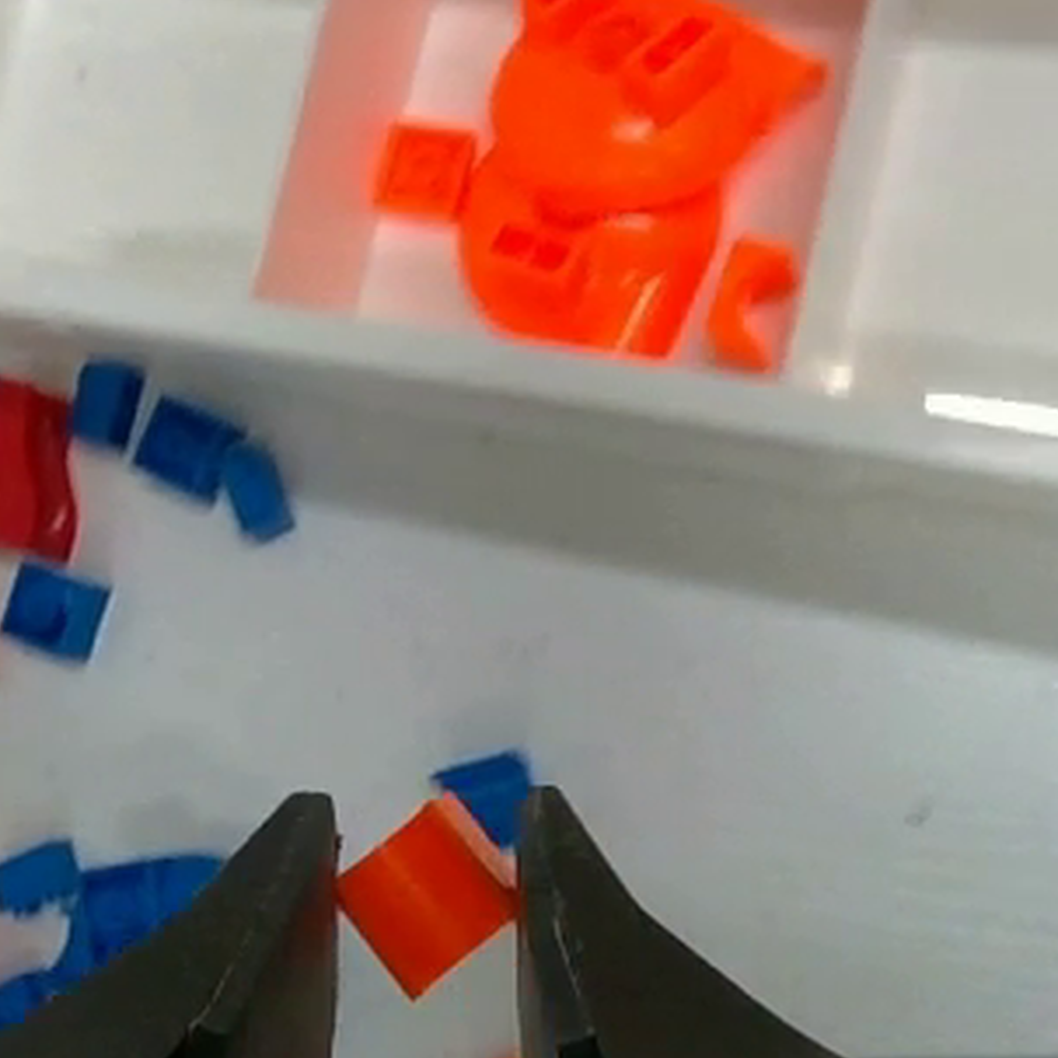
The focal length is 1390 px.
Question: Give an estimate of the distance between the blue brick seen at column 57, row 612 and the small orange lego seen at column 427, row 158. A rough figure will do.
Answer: The actual distance between the blue brick seen at column 57, row 612 and the small orange lego seen at column 427, row 158 is close to 0.11m.

